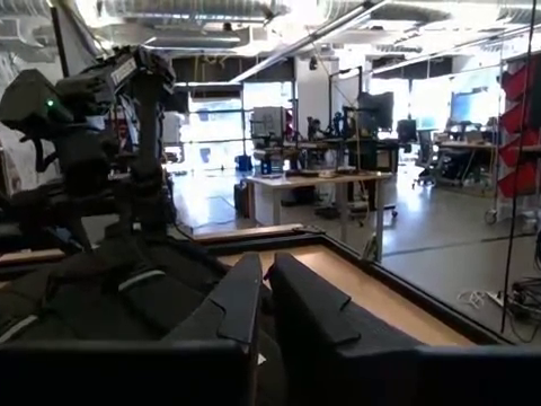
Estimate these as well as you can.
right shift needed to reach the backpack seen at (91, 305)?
nope
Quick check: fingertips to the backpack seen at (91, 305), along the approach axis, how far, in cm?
23.2
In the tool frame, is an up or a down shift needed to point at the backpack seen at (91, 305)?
down
